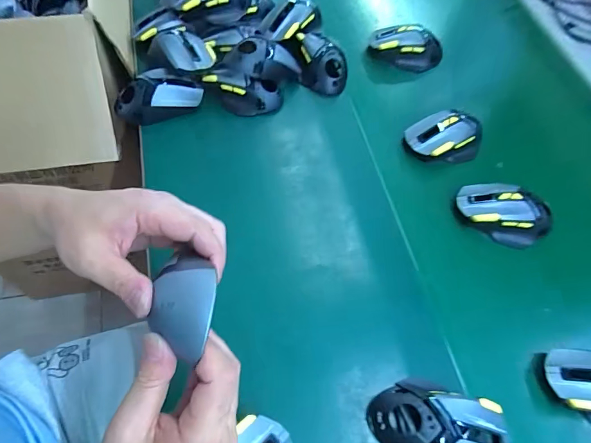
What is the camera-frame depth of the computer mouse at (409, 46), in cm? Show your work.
Edge pixels: (372, 34), (442, 58)
Physical size across the line of sight ≈ 11.5 cm
Size in pixels = √((442 - 372)² + (58 - 34)²) = 74 px
Focal length ≈ 370 px
Depth = focal length × physical size / size in pixels = 370 × 11.5 / 74 = 57.5 cm
